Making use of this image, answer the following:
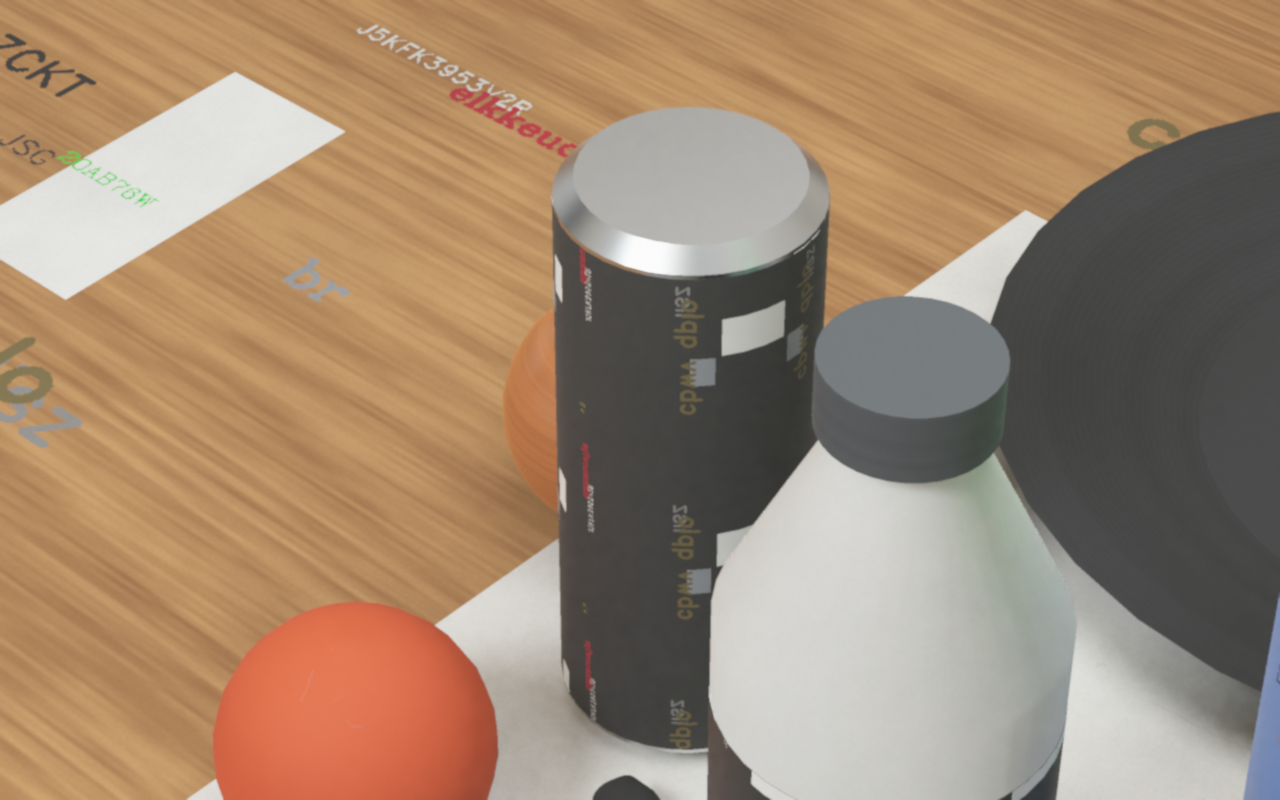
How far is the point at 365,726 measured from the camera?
1.969ft

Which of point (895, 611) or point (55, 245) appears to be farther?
point (55, 245)

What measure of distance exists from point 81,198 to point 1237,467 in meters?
0.307

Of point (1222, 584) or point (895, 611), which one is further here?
point (1222, 584)

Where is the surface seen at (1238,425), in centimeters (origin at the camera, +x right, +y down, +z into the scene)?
(14.1, 0.6, 74.2)

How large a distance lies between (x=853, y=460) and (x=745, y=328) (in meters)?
0.111

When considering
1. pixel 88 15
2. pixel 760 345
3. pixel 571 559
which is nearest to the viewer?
pixel 760 345

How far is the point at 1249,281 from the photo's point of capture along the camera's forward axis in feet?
2.559

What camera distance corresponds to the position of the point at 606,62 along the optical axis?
2.859 feet

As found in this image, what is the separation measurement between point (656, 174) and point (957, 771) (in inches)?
5.82

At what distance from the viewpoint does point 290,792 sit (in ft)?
1.974

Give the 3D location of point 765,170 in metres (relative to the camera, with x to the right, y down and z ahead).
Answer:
(0.024, -0.044, 0.598)

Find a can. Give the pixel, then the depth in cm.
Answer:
[674,392], 59.7 cm

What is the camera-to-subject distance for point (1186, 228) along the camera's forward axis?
78.6cm

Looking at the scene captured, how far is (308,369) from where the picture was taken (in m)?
0.767

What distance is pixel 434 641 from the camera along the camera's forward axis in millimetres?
618

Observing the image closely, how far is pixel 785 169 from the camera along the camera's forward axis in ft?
1.962

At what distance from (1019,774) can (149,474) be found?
11.46 inches
